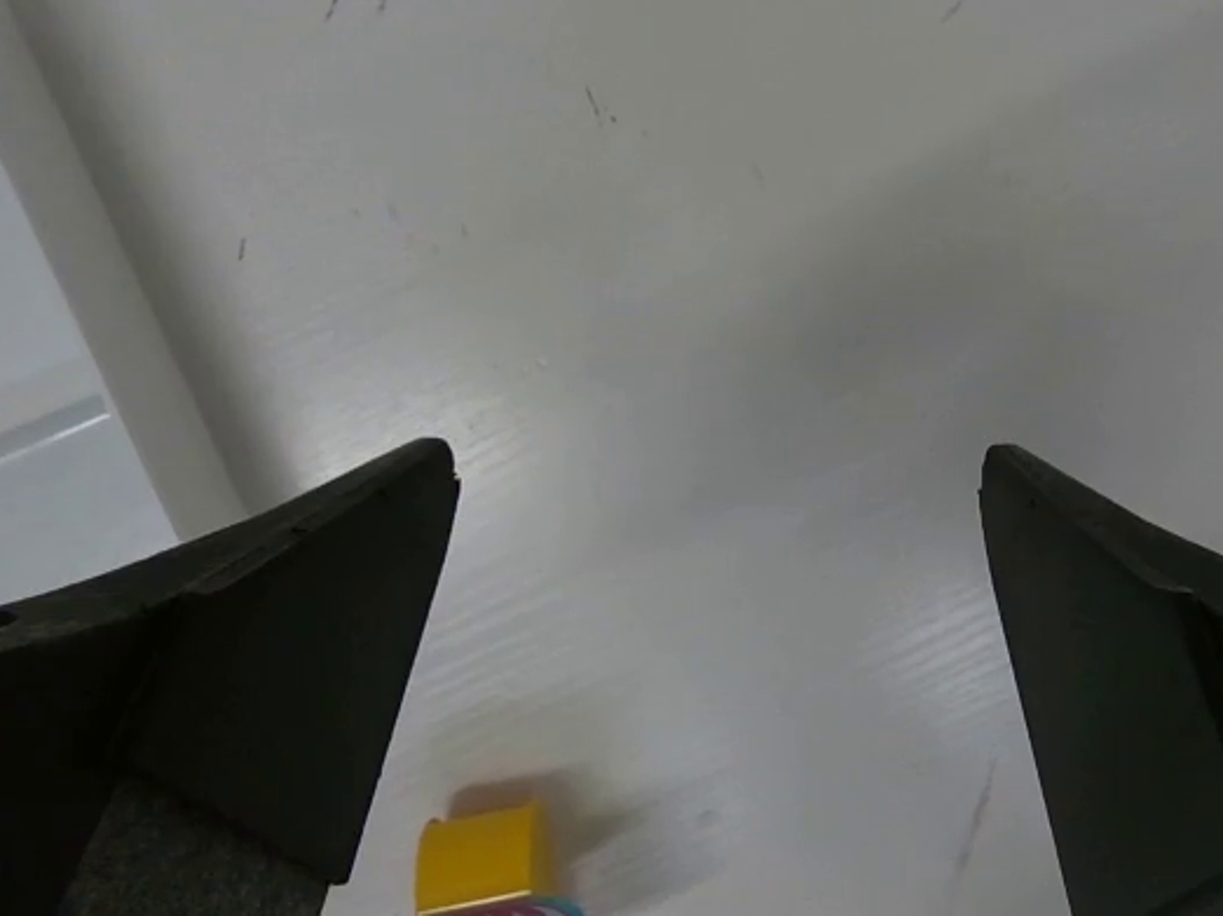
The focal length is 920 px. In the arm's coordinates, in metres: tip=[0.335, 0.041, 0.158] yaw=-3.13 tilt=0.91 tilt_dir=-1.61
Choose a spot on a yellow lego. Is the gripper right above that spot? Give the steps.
Yellow lego: pixel (486, 863)
Where the gripper would land: (703, 426)
Gap right in the image ≈ -0.059 m
Gap up in the image ≈ -0.119 m
Image right, in the arm's axes = (cos(yaw), sin(yaw)) = (cos(-3.13), sin(-3.13)) = (-1.000, -0.012)
Image up, in the arm's axes = (-sin(yaw), cos(yaw)) = (0.012, -1.000)
Move = gap right × image right + gap up × image up = -0.059 × (-1.000, -0.012) + (-0.119) × (0.012, -1.000) = (0.058, 0.120) m
New position = tip + move = (0.335, 0.041) + (0.058, 0.120) = (0.393, 0.161) m
Distance to move = √(0.058² + 0.120²) = 0.133 m
Lined up (within 0.02 m)? 0.133 ≥ 0.02, so no
